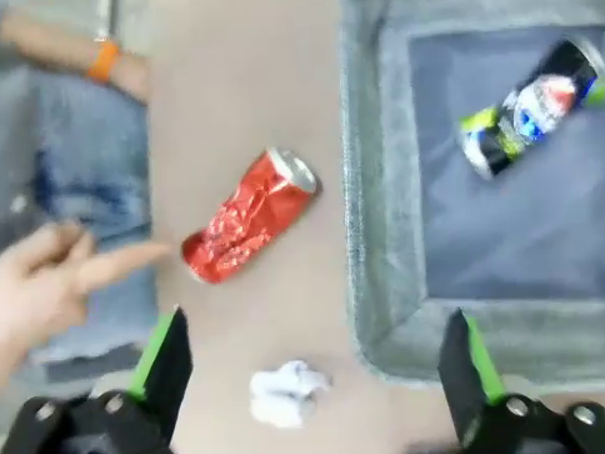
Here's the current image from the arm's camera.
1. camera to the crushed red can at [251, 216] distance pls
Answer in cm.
Roughly 35.8cm from the viewpoint.
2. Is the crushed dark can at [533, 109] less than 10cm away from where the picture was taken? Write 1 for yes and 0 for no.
0
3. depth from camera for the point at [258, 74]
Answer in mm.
408mm.
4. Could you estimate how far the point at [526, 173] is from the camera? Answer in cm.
Depth: 30.2cm.
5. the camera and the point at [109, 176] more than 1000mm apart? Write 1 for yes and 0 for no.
0
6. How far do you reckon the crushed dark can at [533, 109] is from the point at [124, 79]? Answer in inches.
I'd say 18.1in.
